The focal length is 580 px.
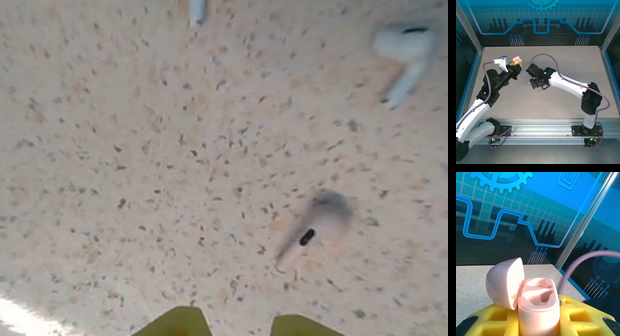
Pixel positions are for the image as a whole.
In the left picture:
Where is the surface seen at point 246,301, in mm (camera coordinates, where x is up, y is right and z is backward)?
(-53, 9, -233)

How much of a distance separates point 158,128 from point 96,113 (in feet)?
0.085

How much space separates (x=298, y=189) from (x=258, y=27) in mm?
66

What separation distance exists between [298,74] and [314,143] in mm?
28

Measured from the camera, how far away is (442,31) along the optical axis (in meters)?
0.220

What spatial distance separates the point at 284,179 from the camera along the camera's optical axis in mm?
229

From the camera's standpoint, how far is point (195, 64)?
0.229 metres

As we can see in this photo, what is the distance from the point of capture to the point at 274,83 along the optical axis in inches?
8.93

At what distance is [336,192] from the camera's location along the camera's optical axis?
0.747ft

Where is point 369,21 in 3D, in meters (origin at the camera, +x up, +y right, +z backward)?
(0.058, 0.057, -0.222)

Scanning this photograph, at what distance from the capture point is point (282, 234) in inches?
9.07

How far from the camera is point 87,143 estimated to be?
23.4 centimetres

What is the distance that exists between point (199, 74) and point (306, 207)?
6.7 centimetres

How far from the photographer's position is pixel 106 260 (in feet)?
0.777

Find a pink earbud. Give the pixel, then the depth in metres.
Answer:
(314, 222), 0.219 metres
